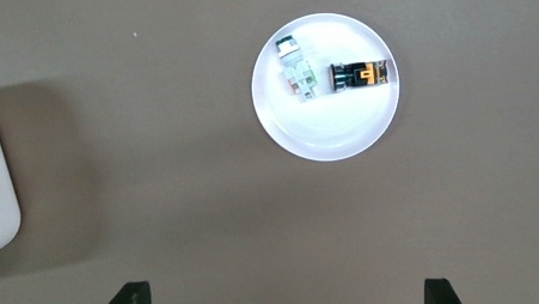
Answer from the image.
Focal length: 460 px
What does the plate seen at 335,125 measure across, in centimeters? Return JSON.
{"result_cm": 18.5}
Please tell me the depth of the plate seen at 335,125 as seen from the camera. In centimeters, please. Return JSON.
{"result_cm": 60.0}
